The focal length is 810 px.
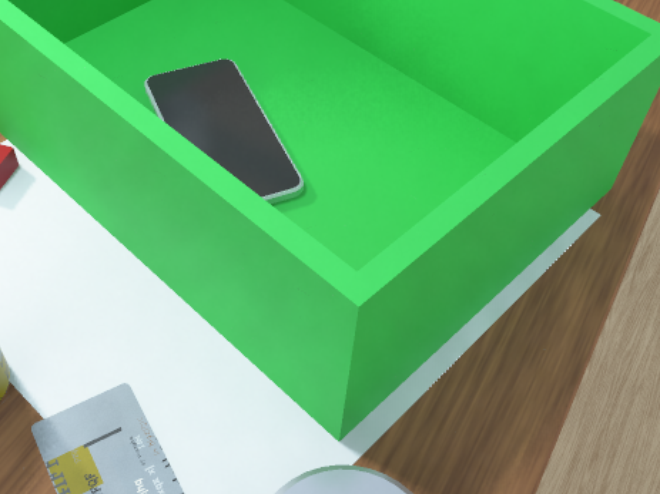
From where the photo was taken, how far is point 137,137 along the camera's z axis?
383 millimetres

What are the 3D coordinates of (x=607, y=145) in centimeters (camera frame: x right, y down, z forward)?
(15.7, -5.7, 46.6)

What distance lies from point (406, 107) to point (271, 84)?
99 millimetres

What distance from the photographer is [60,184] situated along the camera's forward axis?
50.9 centimetres

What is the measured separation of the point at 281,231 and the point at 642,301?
133.4 centimetres

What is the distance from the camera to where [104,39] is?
60.9cm

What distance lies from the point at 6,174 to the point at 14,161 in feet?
0.037

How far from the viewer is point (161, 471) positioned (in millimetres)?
395

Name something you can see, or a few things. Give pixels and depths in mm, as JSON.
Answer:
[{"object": "phone", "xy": [225, 125], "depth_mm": 543}, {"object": "card", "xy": [111, 476], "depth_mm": 392}]

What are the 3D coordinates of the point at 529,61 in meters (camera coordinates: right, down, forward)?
(0.125, -0.116, 0.514)

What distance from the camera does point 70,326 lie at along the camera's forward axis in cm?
44.7

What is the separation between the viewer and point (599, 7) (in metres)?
0.460

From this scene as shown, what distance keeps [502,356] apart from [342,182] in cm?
15.4

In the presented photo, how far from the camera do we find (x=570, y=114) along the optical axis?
0.401 metres

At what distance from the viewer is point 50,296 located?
459mm
